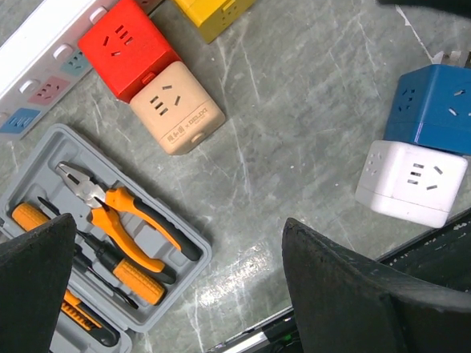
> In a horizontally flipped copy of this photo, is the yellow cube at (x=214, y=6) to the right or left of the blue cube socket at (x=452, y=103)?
right
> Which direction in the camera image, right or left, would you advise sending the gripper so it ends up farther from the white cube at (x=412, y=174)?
left
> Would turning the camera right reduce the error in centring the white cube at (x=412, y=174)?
yes
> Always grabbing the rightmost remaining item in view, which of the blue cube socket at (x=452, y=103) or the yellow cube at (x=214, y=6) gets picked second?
the yellow cube
